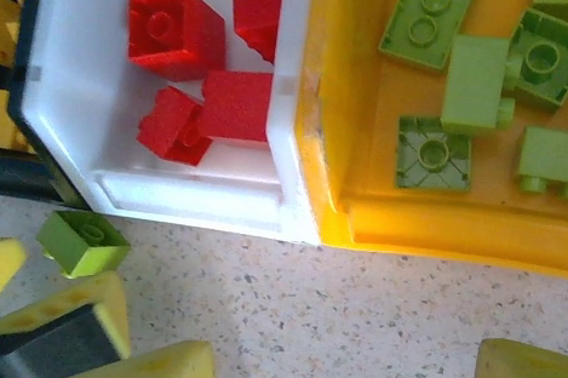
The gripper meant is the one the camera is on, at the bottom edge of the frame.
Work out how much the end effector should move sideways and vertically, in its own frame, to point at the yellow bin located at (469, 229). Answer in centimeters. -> right: 5 centimeters, down: 2 centimeters
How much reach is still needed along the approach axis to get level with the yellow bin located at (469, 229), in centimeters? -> 8 centimeters
